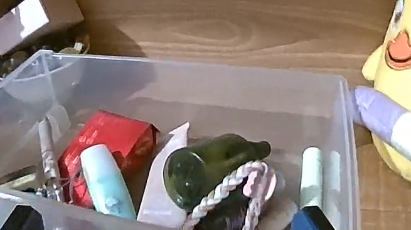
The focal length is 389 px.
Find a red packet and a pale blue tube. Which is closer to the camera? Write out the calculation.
Red packet: at (108, 136), depth ≈ 30.3 cm
Pale blue tube: at (105, 180), depth ≈ 26.1 cm
Compare the depths: 26.1 < 30.3
Closer to the camera: pale blue tube
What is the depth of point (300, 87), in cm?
27.4
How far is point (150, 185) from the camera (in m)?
0.275
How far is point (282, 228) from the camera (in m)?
0.243
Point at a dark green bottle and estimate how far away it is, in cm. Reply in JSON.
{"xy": [208, 165], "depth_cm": 23.3}
